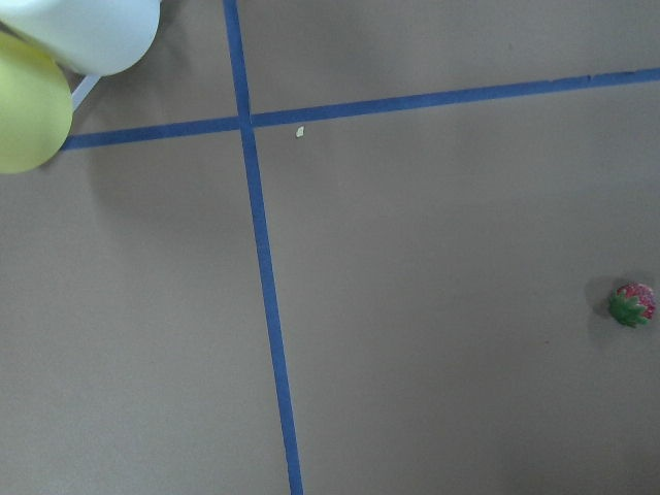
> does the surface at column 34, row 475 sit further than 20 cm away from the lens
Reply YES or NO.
YES
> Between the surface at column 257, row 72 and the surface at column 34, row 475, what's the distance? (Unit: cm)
34.8
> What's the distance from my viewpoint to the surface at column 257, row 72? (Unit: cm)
35.3
